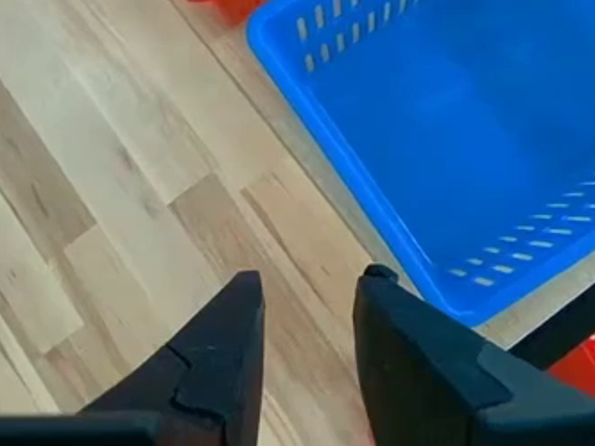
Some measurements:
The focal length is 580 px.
Comparing the blue basket near (x=552, y=68) with the spot at (x=361, y=289), the nearer to the camera is the spot at (x=361, y=289).
Taking depth into account, the spot at (x=425, y=285) and the blue basket near (x=552, y=68) are 11.7 cm apart.
The distance from the spot at (x=309, y=205) to the spot at (x=416, y=351) is 30.4 cm.
